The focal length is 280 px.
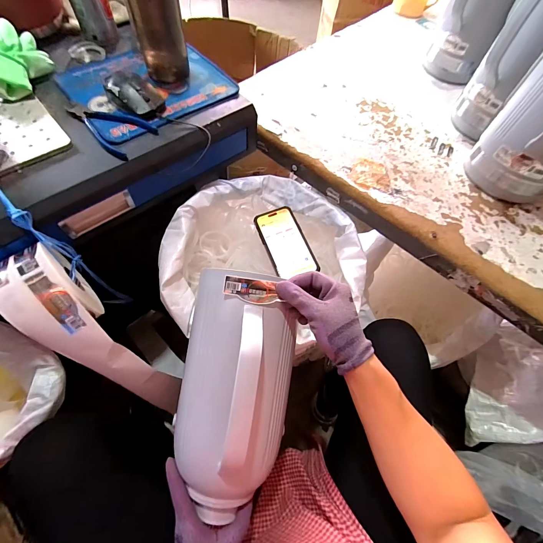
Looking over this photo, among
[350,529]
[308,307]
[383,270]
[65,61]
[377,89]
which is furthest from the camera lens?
[383,270]

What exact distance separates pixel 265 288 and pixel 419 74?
759mm

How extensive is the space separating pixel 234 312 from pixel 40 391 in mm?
445

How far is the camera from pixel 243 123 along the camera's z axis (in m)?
0.516

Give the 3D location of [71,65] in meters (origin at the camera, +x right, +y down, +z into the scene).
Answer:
(-0.363, -0.374, 0.515)

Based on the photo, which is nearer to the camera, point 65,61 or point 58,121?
point 58,121

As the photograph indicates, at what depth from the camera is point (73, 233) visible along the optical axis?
437 millimetres

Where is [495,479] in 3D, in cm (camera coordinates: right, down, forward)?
(41.3, 38.3, 52.3)

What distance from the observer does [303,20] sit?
1927mm

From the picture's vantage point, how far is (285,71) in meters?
0.691

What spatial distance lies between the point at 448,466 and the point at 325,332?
0.190 metres

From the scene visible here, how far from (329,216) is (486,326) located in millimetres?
452

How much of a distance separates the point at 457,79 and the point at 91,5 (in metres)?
0.816

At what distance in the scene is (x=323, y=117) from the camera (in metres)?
0.625

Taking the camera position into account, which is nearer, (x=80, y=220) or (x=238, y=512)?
(x=238, y=512)

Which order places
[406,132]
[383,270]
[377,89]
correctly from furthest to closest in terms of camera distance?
[383,270]
[377,89]
[406,132]

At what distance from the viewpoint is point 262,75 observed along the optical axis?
67.9 cm

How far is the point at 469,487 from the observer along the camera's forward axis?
12.07 inches

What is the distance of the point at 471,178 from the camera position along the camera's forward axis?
563mm

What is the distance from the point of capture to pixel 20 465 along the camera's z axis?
0.387 meters

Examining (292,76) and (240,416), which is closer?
(240,416)

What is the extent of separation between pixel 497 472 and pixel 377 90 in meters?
0.855

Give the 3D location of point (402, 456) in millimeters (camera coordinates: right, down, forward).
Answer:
(148, 209, 322)
